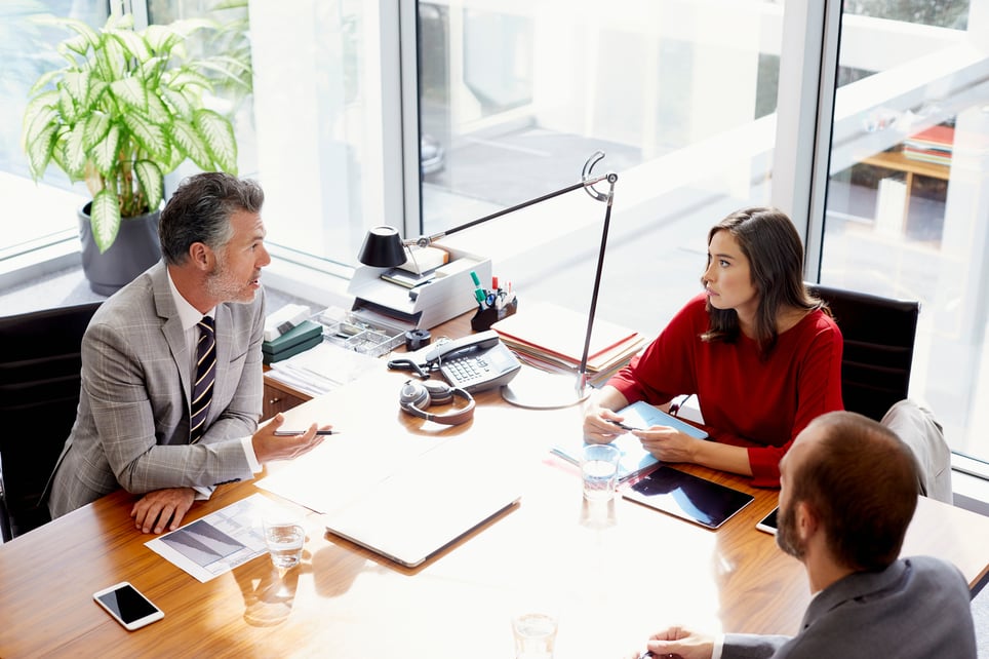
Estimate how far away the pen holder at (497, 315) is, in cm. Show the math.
Edge pixels: (470, 323), (517, 308)
True size parallel to the image plane ≈ 15.7 cm
Size in the image = sqrt((517 - 470)^2 + (323 - 308)^2) = 49 px
Focal length ≈ 1040 px
Distance = focal length * true size / size in the image = 1040 * 15.7 / 49 = 333.2 cm
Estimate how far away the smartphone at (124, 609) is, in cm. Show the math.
Edge pixels: (93, 595), (164, 616)
True size parallel to the image plane ≈ 14.0 cm
Size in the image = sqrt((164 - 93)^2 + (616 - 595)^2) = 74 px
Distance = focal length * true size / size in the image = 1040 * 14.0 / 74 = 196.8 cm
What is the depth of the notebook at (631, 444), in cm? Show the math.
Edge pixels: (551, 451), (708, 435)
True size parallel to the image plane ≈ 39.8 cm
Size in the image = sqrt((708 - 551)^2 + (451 - 435)^2) = 158 px
Distance = focal length * true size / size in the image = 1040 * 39.8 / 158 = 262.0 cm
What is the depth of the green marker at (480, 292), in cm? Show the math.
Edge pixels: (474, 271), (484, 309)
True size parallel to the image plane ≈ 12.6 cm
Size in the image = sqrt((484 - 474)^2 + (309 - 271)^2) = 39 px
Distance = focal length * true size / size in the image = 1040 * 12.6 / 39 = 336.0 cm
